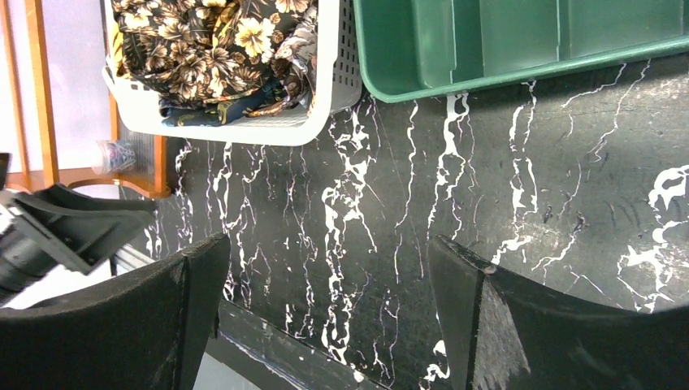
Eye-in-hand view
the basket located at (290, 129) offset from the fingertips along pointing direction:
0.141 m
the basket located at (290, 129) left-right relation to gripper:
Left
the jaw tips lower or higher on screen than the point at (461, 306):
Higher
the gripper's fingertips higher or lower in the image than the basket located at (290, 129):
Lower
